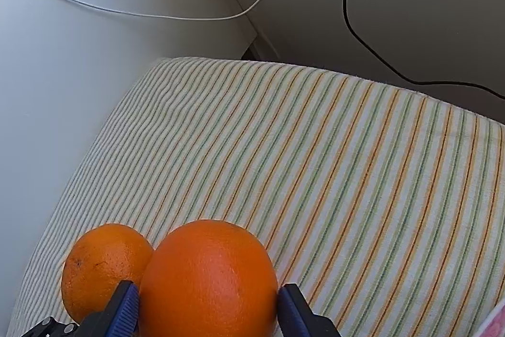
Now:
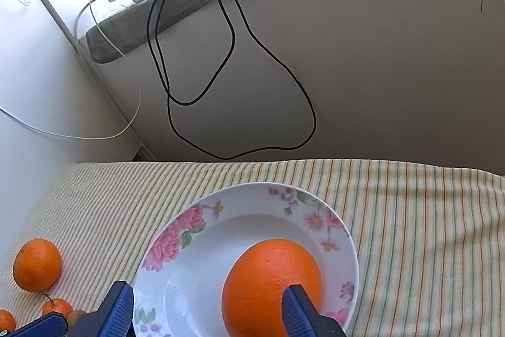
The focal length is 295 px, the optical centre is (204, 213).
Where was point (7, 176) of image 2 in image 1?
[44, 88]
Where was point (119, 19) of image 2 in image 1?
out of view
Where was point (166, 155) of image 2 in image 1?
[299, 52]
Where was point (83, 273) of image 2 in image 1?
out of view
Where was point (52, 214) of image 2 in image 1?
[129, 151]
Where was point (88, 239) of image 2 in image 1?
hidden
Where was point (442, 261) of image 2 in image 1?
out of view
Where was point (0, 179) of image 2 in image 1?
[32, 94]
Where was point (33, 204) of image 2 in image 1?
[93, 127]
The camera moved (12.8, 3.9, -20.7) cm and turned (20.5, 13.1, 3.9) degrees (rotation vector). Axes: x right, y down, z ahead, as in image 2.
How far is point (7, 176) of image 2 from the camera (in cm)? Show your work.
Match in image 1: (44, 88)
Lens distortion: too large to triangulate
Estimated depth ≈ 44.3 cm
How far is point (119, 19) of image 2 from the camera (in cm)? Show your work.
Match in image 1: out of view, so can't triangulate
Estimated depth ≈ 42.2 cm
